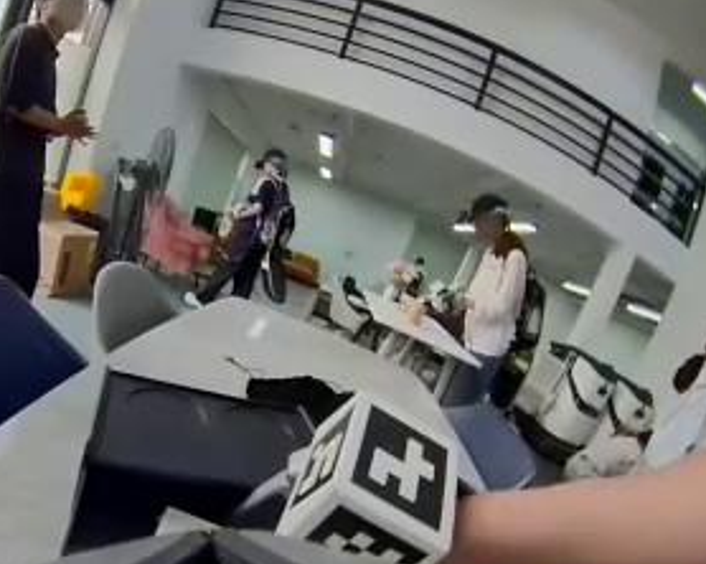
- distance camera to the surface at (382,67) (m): 3.86
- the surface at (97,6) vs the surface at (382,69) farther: surface at (382,69)
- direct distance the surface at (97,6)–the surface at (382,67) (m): 2.66
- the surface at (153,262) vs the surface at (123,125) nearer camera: surface at (123,125)
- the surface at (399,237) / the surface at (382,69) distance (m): 2.64
